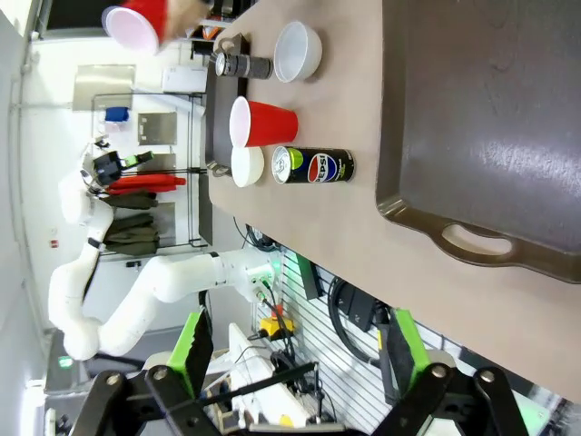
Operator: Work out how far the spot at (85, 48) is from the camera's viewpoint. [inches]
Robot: approximately 134.0 inches
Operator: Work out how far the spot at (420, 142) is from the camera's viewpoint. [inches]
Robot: approximately 14.6 inches
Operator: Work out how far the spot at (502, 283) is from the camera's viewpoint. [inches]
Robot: approximately 11.6 inches
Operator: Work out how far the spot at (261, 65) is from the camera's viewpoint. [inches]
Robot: approximately 25.7 inches
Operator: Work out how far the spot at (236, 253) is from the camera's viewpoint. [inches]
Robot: approximately 41.2 inches
